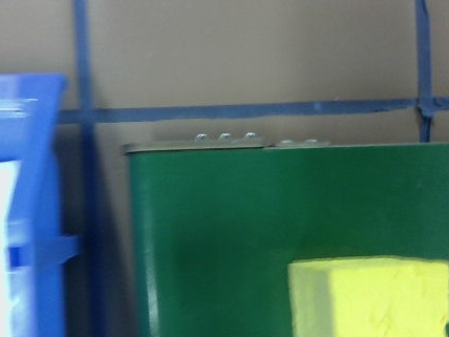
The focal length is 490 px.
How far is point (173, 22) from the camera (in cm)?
34.8
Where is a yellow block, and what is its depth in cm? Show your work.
Pixel: (375, 327)
Opposite edges: (293, 333), (448, 323)
Apparent size = √((448 - 293)² + (333 - 323)²) = 155 px
Physical size ≈ 7.9 cm
Distance = focal length × physical size / apparent size = 490 × 7.9 / 155 = 25.0 cm
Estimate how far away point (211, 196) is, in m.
0.28
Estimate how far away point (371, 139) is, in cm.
35.1
